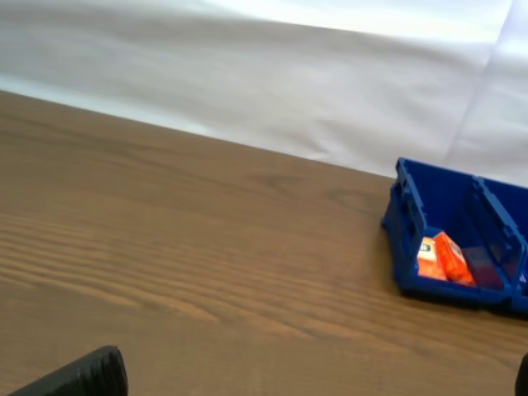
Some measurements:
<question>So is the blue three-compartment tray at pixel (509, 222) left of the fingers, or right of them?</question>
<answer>right</answer>
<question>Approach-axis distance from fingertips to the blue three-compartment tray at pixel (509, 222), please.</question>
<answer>11.5 inches</answer>
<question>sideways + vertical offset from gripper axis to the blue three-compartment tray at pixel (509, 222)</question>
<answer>right 6.8 inches, then down 3.9 inches</answer>
